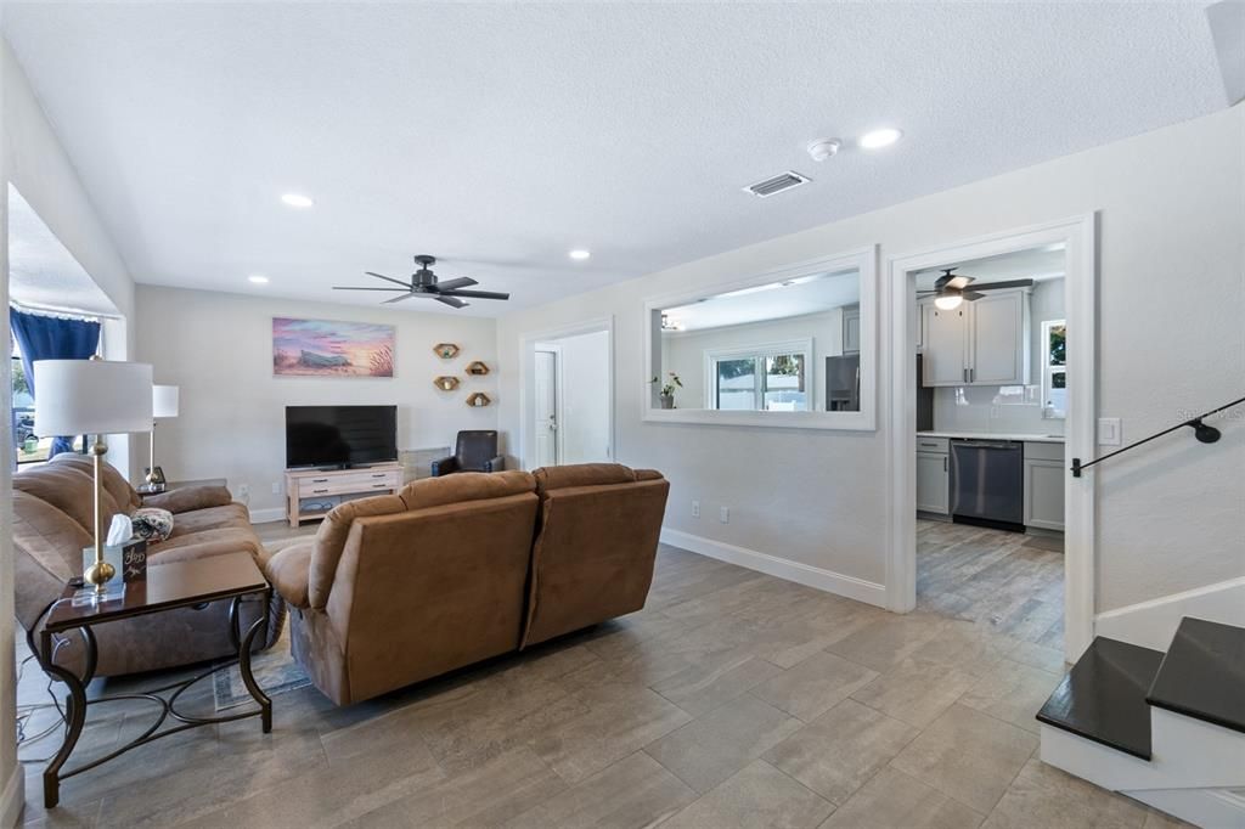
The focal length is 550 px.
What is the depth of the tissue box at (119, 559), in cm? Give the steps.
Edges: (82, 561), (147, 559)
True size ≈ 25.4 cm
Size in the image = sqrt((147 - 82)^2 + (561 - 559)^2) = 65 px
Distance from the camera = focal length * true size / size in the image = 550 * 25.4 / 65 = 214.9 cm
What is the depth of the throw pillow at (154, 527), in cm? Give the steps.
Edges: (131, 523), (174, 523)
True size ≈ 24.8 cm
Size in the image = 174 - 131 = 43 px
Distance from the camera = focal length * true size / size in the image = 550 * 24.8 / 43 = 317.2 cm
